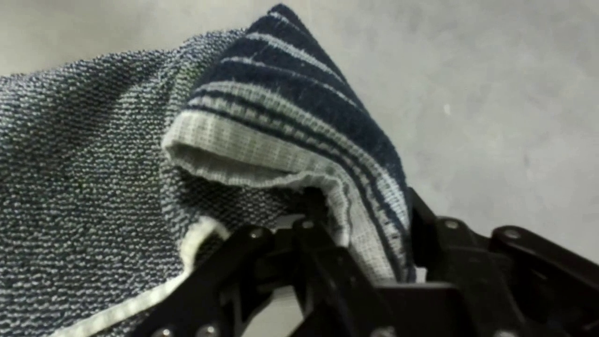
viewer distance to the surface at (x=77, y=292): 14.7 centimeters
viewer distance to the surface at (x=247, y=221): 15.8 centimeters
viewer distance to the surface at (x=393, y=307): 8.7 centimeters
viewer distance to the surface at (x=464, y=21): 27.2 centimeters
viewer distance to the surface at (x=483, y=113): 24.9 centimeters
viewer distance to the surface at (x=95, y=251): 15.4 centimeters
